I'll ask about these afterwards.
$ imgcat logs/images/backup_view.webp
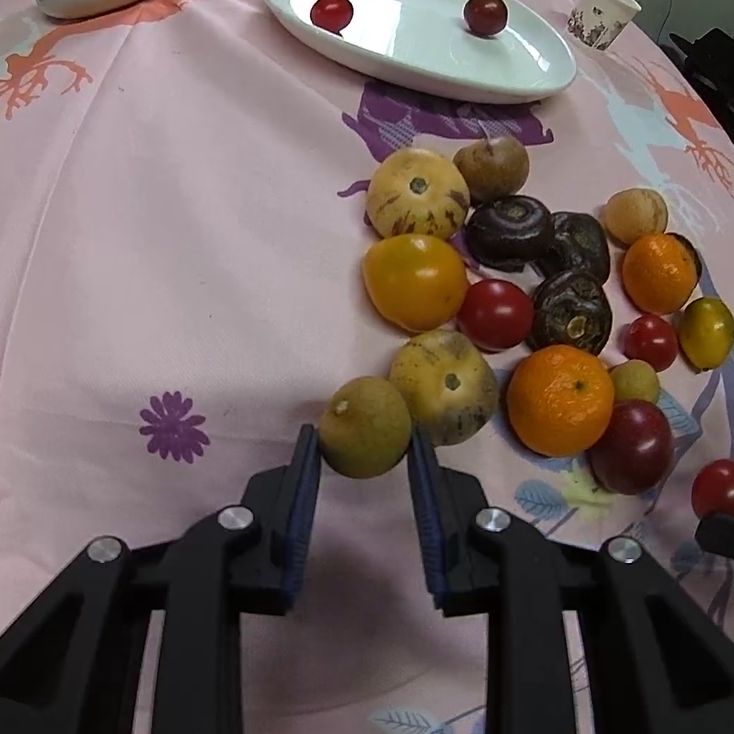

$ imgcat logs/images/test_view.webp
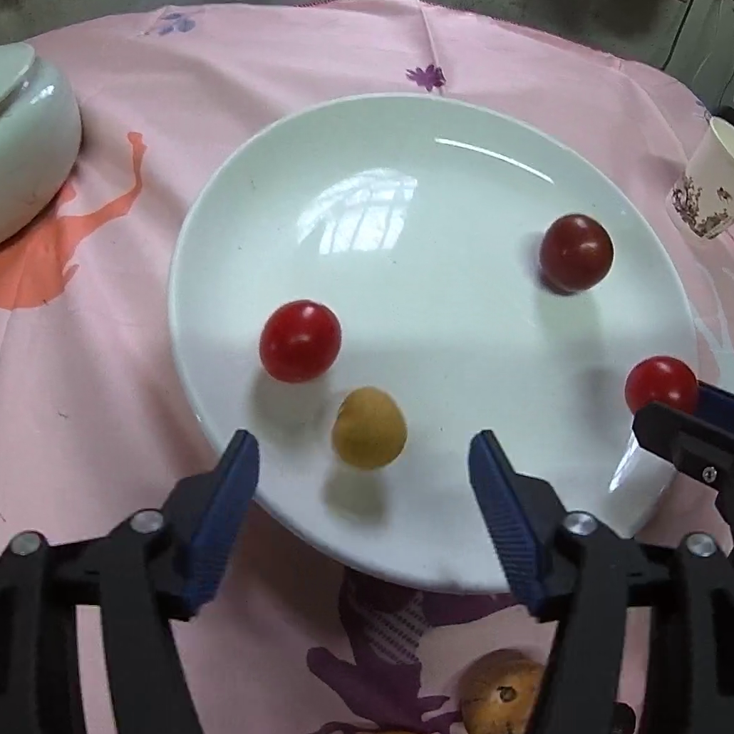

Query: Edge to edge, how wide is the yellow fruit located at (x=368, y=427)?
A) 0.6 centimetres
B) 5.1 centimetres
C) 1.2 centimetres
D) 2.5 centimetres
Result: D) 2.5 centimetres
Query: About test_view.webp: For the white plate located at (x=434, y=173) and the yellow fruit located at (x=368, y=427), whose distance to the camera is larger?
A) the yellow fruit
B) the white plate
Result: B) the white plate
